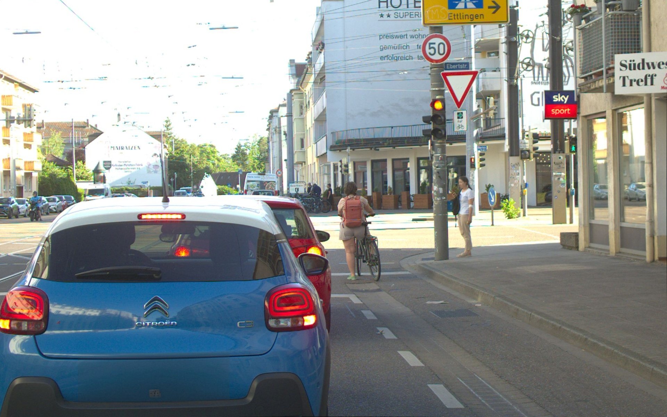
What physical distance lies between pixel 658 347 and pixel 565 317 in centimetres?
245

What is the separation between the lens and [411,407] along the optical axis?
8413 millimetres

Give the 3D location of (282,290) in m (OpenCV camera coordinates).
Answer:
(-0.24, 0.42, 5.80)

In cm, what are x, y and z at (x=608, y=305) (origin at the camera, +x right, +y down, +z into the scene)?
(320, 115, 1371)

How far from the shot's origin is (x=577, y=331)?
37.7ft

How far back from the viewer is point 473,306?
1531cm

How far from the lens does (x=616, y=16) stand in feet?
62.9

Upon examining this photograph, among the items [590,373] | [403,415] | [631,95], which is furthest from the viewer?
[631,95]

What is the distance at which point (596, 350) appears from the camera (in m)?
10.8

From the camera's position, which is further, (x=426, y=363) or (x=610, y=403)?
(x=426, y=363)

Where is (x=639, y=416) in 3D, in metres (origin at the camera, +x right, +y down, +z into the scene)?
(2.04, 1.39, 7.88)

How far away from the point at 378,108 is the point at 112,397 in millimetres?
68890

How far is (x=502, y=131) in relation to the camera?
68.8 meters

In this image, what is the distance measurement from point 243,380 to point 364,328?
7.84m

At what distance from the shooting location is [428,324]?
1382 cm

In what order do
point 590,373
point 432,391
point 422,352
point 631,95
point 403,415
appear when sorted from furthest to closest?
point 631,95 → point 422,352 → point 590,373 → point 432,391 → point 403,415

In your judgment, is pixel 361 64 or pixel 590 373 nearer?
pixel 590 373

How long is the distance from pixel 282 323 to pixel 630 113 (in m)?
16.3

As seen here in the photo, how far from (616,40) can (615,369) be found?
10328 millimetres

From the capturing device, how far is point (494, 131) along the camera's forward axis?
72.0 m

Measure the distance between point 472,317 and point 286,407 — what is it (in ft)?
29.1

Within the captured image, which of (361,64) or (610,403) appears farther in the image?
(361,64)

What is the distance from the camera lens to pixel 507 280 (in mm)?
17657
